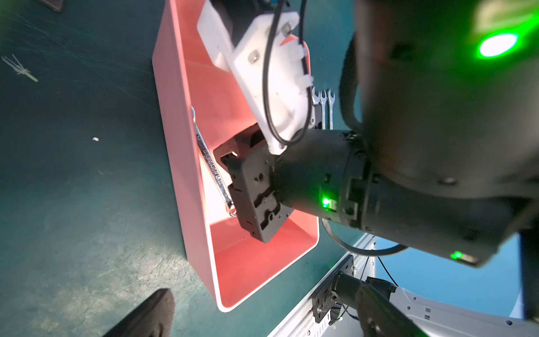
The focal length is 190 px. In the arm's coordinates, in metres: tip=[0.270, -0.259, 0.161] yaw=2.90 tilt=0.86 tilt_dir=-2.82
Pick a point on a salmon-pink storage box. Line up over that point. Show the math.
Salmon-pink storage box: pixel (236, 263)
Spot straight below the gripper: (204, 241)
Error right in the picture: about 0.060 m
Error up in the picture: about -0.053 m
Picture right, in the arm's axes = (cos(yaw), sin(yaw)) = (cos(2.90), sin(2.90)) = (-0.971, 0.239)
Picture up, in the arm's axes = (-sin(yaw), cos(yaw)) = (-0.239, -0.971)
Move = error right * picture right + error up * picture up = 0.060 * (-0.971, 0.239) + (-0.053) * (-0.239, -0.971) = (-0.046, 0.066) m
Target = tip + move = (0.270, -0.259) + (-0.046, 0.066) = (0.224, -0.193) m
Length of the move = sqrt((-0.046)^2 + 0.066^2) = 0.080 m
Lined up already (within 0.02 m)? 0.080 >= 0.02, so no
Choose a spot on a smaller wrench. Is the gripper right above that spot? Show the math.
Smaller wrench: pixel (322, 96)
Spot straight below the gripper: (204, 241)
Error right in the picture: about 0.292 m
Error up in the picture: about 0.183 m
Picture right, in the arm's axes = (cos(yaw), sin(yaw)) = (cos(2.90), sin(2.90)) = (-0.971, 0.239)
Picture up, in the arm's axes = (-sin(yaw), cos(yaw)) = (-0.239, -0.971)
Move = error right * picture right + error up * picture up = 0.292 * (-0.971, 0.239) + 0.183 * (-0.239, -0.971) = (-0.327, -0.108) m
Target = tip + move = (0.270, -0.259) + (-0.327, -0.108) = (-0.057, -0.367) m
Length of the move = sqrt((-0.327)^2 + (-0.108)^2) = 0.344 m
Lined up (within 0.02 m)? 0.344 >= 0.02, so no
